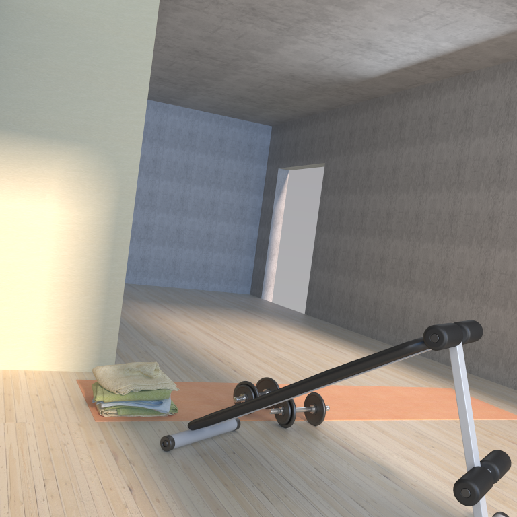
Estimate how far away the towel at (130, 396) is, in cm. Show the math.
Edges: (92, 390), (169, 397)
Actual span ≈ 39.4 cm
Span in pixels = √((169 − 92)² + (397 − 390)²) = 77 px
Focal length ≈ 600 px
Depth = focal length × actual span ÷ span in pixels = 600 × 39.4 ÷ 77 = 307.0 cm
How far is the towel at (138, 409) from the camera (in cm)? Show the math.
Edges: (99, 413), (177, 408)
Actual span ≈ 40.4 cm
Span in pixels = √((177 − 99)² + (413 − 408)²) = 78 px
Depth = focal length × actual span ÷ span in pixels = 600 × 40.4 ÷ 78 = 310.8 cm
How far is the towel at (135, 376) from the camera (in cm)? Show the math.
Edges: (92, 369), (177, 389)
Actual span ≈ 44.8 cm
Span in pixels = √((177 − 92)² + (389 − 369)²) = 87 px
Depth = focal length × actual span ÷ span in pixels = 600 × 44.8 ÷ 87 = 309.0 cm
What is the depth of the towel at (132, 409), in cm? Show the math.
Edges: (99, 413), (178, 408)
Actual span ≈ 41.0 cm
Span in pixels = √((178 − 99)² + (413 − 408)²) = 79 px
Depth = focal length × actual span ÷ span in pixels = 600 × 41.0 ÷ 79 = 311.4 cm
